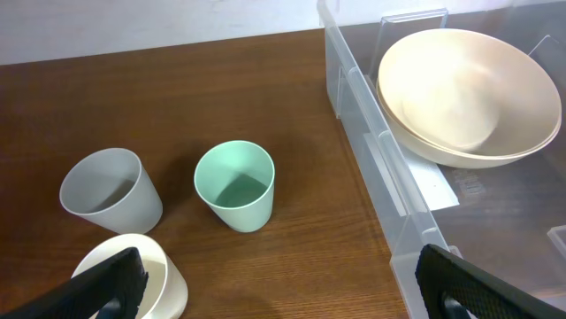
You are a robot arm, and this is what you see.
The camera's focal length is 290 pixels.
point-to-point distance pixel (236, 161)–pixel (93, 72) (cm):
39.9
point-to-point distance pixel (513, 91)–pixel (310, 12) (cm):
35.0
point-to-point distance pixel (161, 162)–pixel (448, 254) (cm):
37.6
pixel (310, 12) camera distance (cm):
53.1
